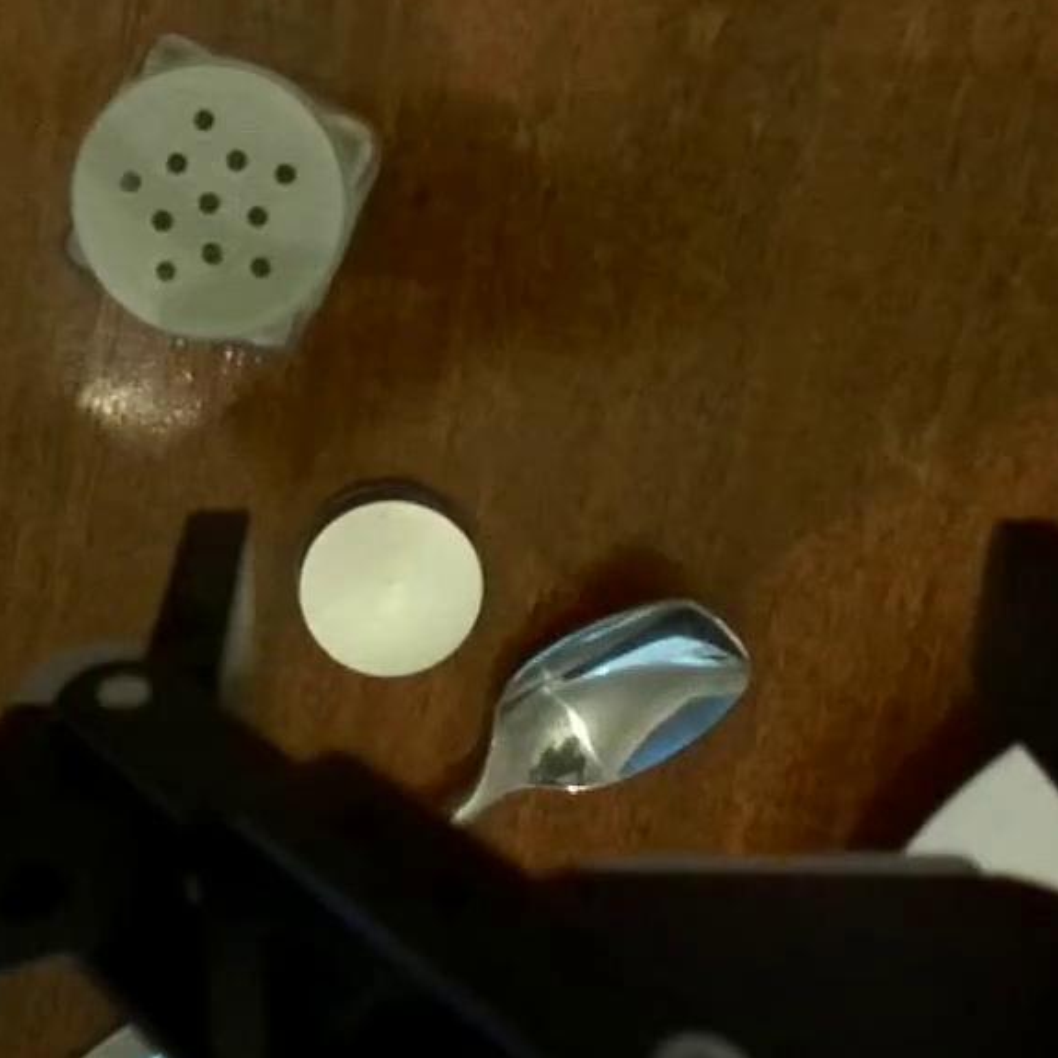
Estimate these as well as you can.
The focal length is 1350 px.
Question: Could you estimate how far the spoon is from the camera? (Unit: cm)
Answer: I'd estimate 29.9 centimeters.

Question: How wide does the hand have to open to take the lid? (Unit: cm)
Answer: That'd be about 4.2 centimeters.

